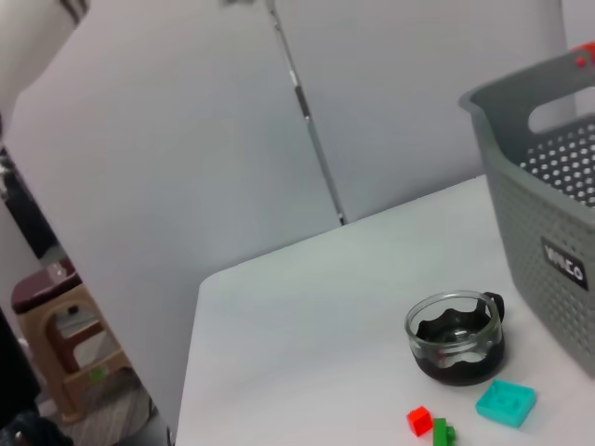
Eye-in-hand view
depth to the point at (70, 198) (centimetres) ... 77.3
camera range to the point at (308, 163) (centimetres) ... 77.8
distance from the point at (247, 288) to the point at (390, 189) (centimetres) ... 24.8
